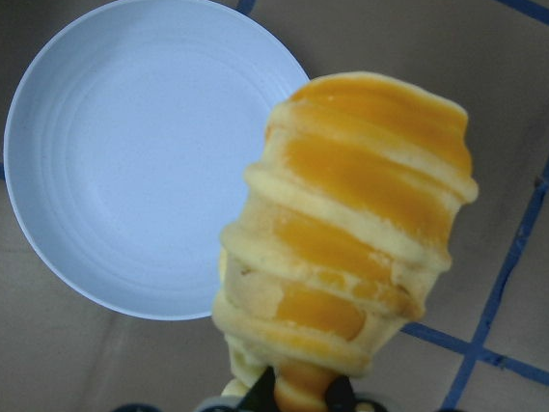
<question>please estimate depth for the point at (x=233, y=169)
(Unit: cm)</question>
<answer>30.4</answer>
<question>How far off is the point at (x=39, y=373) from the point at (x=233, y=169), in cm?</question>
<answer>19.7</answer>
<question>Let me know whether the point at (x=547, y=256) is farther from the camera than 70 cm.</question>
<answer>no</answer>
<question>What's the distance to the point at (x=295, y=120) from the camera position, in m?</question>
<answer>0.121</answer>
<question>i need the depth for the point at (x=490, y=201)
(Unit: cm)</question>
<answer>32.2</answer>
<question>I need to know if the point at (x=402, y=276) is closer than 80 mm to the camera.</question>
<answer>no</answer>
